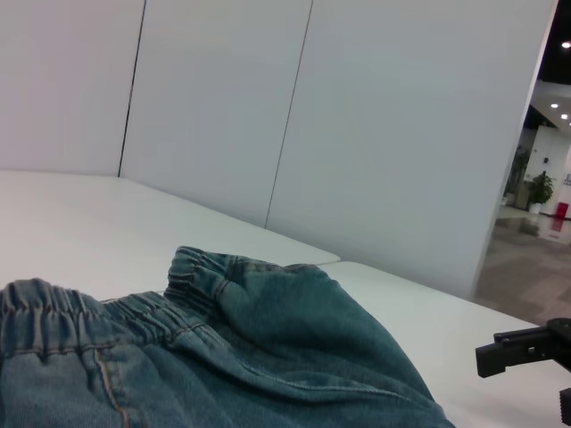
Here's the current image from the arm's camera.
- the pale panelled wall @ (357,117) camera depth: 36.4 in
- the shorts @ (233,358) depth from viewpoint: 13.0 in
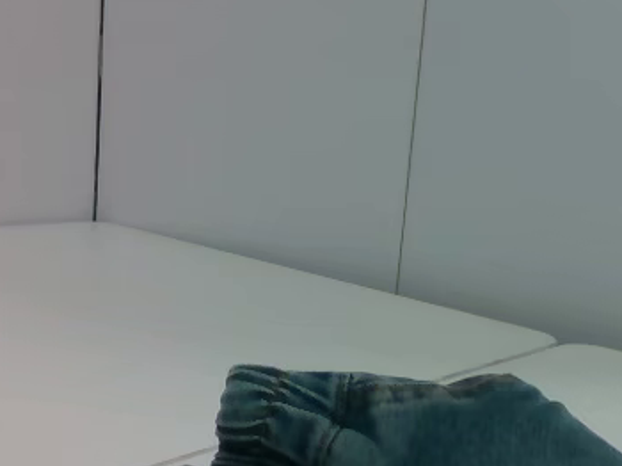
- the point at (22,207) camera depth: 45.2 in
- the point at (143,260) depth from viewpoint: 40.8 in
